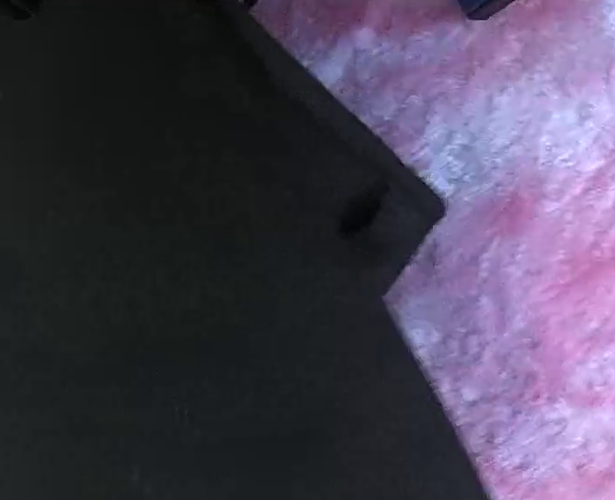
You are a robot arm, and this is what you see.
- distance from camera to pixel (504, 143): 5.5 inches
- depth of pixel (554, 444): 5.3 inches
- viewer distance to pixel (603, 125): 5.0 inches
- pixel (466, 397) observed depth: 5.7 inches
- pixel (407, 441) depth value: 5.5 inches
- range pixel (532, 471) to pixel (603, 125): 3.0 inches
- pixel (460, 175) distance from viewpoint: 5.7 inches
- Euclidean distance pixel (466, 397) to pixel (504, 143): 2.3 inches
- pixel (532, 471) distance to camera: 5.4 inches
